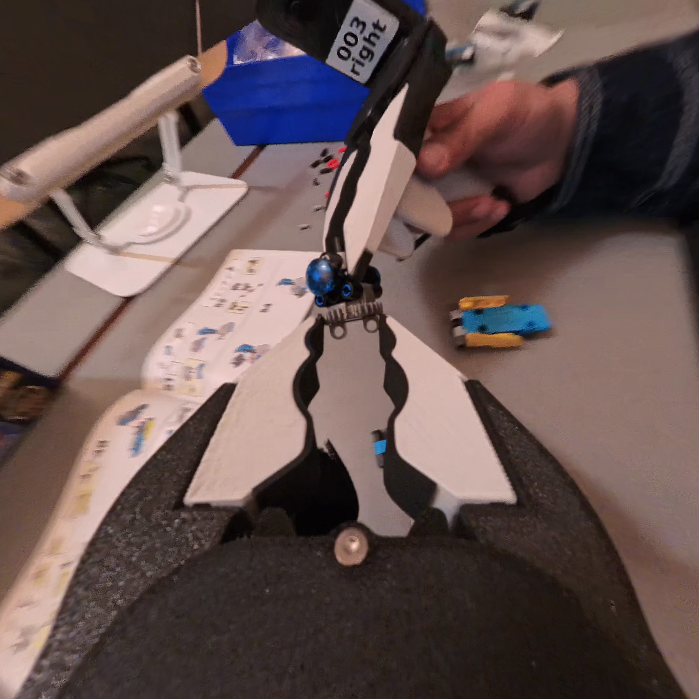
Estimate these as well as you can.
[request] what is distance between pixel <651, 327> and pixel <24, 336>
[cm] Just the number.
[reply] 60.6
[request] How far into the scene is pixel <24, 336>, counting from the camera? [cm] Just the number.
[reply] 36.2
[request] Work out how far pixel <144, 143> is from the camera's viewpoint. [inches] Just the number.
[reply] 93.3
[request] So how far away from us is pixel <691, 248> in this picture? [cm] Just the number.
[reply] 23.1
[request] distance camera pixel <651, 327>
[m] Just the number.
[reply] 0.212
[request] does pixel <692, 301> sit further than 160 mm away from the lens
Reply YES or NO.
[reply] YES
